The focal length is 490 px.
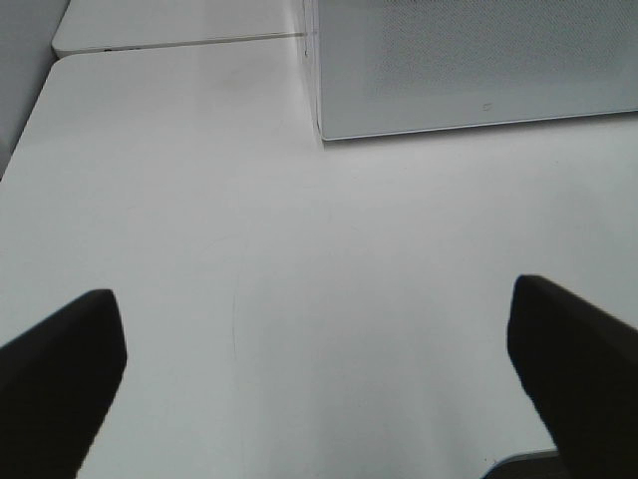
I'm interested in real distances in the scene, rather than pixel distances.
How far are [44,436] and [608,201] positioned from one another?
0.497 m

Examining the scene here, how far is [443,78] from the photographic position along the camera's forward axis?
0.474m

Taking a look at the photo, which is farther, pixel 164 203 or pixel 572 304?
pixel 164 203

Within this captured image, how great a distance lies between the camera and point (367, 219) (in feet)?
1.523

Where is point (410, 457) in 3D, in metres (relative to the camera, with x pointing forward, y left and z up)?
(0.329, -0.062, -0.159)

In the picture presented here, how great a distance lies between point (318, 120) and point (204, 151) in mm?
130

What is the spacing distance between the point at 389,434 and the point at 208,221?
250 millimetres

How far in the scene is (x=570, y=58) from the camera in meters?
0.471

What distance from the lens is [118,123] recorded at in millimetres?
576

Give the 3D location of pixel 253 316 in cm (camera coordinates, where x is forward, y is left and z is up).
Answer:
(40.2, 5.2, -8.1)

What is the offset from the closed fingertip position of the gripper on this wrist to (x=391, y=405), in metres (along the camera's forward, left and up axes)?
(0.230, -0.053, -0.101)

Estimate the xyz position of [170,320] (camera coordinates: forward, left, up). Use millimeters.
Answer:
(403, 119, -84)

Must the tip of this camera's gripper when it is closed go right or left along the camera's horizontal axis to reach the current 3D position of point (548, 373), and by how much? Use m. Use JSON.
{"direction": "right", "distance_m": 0.049}

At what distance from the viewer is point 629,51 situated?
472 mm

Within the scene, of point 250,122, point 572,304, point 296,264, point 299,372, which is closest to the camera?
point 572,304

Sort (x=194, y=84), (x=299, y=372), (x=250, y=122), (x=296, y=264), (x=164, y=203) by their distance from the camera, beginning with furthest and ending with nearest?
1. (x=194, y=84)
2. (x=250, y=122)
3. (x=164, y=203)
4. (x=296, y=264)
5. (x=299, y=372)

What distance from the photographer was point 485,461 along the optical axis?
1.069ft

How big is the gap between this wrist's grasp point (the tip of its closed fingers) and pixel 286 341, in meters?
0.274

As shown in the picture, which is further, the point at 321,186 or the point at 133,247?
the point at 321,186

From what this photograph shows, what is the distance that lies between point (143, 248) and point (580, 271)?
38.3cm

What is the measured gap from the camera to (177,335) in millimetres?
394

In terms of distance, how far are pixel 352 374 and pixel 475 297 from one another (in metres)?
0.121

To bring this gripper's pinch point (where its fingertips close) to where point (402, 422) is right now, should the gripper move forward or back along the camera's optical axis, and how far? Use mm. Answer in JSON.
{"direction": "forward", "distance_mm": 222}

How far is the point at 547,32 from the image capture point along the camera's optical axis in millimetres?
447

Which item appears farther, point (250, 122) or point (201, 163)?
point (250, 122)

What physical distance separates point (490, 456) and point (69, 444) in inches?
11.91

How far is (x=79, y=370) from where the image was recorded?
0.103 meters
